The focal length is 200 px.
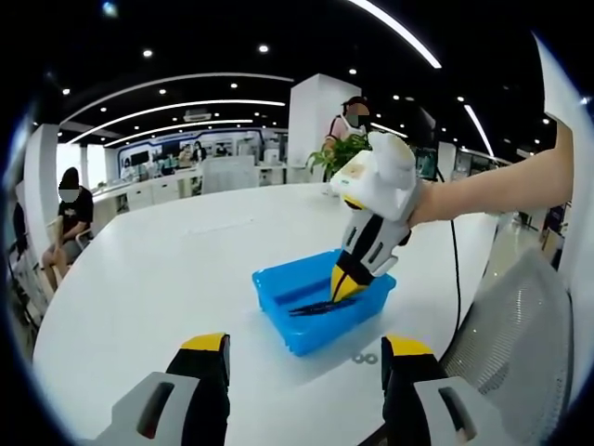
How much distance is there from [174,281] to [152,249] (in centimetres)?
19.4

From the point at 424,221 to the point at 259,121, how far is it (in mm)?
5177

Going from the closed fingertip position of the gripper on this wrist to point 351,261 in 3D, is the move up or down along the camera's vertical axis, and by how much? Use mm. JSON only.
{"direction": "up", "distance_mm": 35}

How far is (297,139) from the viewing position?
10.052ft

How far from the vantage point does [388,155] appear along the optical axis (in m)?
0.13

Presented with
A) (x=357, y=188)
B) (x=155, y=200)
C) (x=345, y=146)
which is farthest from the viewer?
(x=155, y=200)

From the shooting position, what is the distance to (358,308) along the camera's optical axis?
22.3cm

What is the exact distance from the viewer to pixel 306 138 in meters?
2.85

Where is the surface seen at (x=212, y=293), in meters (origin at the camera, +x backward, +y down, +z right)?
(-0.291, 0.085, -0.158)

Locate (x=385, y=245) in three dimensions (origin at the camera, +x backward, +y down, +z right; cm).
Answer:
(-19.8, 0.4, 8.4)

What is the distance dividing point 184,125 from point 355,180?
5.42 m

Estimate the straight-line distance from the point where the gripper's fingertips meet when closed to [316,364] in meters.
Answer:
0.11

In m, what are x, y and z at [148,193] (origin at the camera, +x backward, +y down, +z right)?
(-1.833, -0.613, -2.006)

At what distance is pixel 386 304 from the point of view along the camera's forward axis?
285mm

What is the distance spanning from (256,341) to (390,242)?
0.20 metres

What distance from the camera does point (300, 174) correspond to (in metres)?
3.10

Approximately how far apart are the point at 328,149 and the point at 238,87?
394.0 cm

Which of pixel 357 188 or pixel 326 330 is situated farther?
pixel 326 330

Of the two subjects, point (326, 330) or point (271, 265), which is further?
point (271, 265)

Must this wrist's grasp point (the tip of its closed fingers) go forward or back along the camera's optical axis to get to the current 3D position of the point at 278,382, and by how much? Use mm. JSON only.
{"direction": "forward", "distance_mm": 53}

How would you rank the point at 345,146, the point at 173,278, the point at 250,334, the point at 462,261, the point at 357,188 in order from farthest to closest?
the point at 345,146, the point at 462,261, the point at 173,278, the point at 250,334, the point at 357,188

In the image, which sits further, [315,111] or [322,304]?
[315,111]

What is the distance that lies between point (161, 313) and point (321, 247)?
362mm

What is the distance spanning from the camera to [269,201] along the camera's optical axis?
832mm

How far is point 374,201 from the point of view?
0.16m

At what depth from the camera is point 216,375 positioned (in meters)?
0.06

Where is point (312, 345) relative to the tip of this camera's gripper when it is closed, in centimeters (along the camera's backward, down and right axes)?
(-8.4, 5.7, 0.2)
